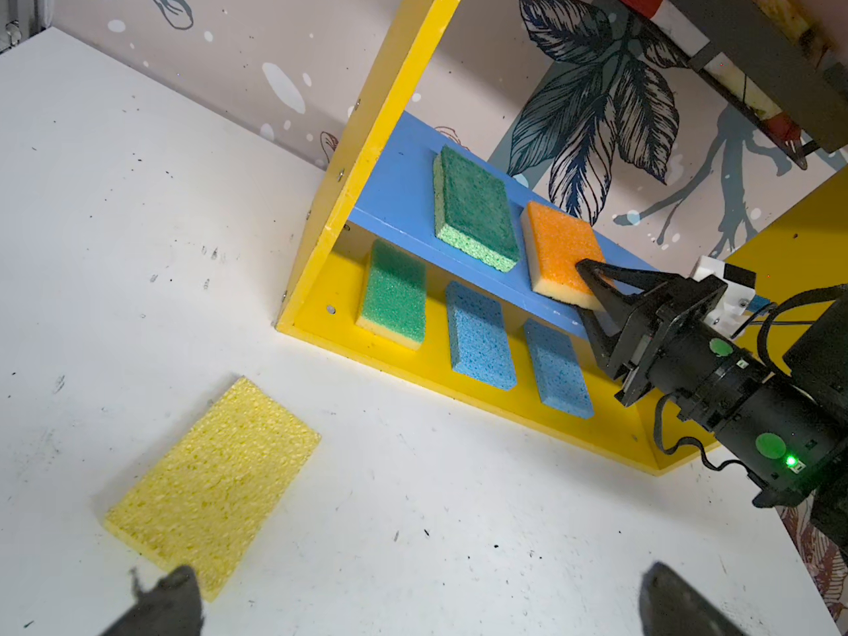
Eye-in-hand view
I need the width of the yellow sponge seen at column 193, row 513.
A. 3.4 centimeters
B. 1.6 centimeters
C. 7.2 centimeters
C.
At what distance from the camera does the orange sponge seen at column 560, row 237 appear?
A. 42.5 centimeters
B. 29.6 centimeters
A.
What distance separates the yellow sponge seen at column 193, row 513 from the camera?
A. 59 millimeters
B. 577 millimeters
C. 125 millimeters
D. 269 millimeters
D.
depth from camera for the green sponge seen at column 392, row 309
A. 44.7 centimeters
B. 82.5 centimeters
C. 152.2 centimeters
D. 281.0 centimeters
A.
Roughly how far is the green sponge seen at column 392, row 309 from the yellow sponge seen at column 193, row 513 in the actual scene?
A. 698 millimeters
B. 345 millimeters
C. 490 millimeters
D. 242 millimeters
D.
